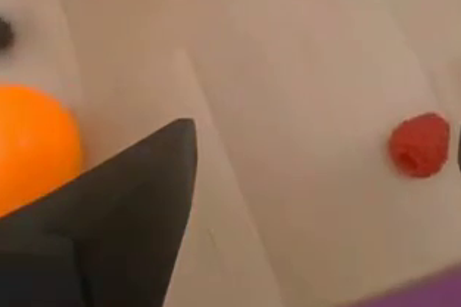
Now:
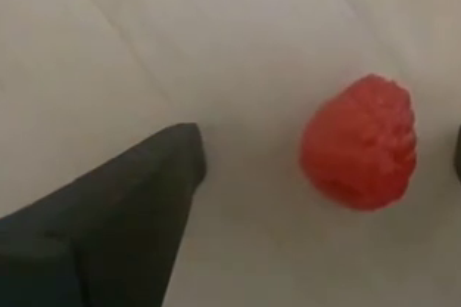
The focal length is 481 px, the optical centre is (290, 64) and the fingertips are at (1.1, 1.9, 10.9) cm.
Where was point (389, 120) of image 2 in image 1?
[437, 133]
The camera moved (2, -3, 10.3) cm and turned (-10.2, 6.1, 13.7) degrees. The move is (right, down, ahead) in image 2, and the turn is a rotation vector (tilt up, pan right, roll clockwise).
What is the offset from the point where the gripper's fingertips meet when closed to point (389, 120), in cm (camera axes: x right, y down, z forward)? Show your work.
In image 1: (437, 133)
Lens distortion: small
With the camera's turn undone = (437, 133) rotated by (10.2, -6.1, -13.7) degrees = (384, 17)
Shift in y = 17 - 120 = -103 px
Pixels from centre = 17 - 64 = -47 px
Depth = (focal length · move down - pixels from centre · move ahead) / shift = (481 · (-3) - (-47) · 10.3) / (-103) = (-1443 - (-484.1)) / (-103) = -958.9 / (-103) = 9.3 cm
Right of the camera = (x - centre x) · depth / focal length = (389 - 290) · 9.3 / 481 = 1.9 cm
Down from the camera = (y - centre y) · depth / focal length = (120 - 64) · 9.3 / 481 = 1.1 cm
Offset = (right, down, depth) - fingertips = (1.9, 1.1, 9.3) - (1.1, 1.9, 10.9) = (0.8, -0.8, -1.6) cm
If I closed now, would that point be between the fingertips? maybe
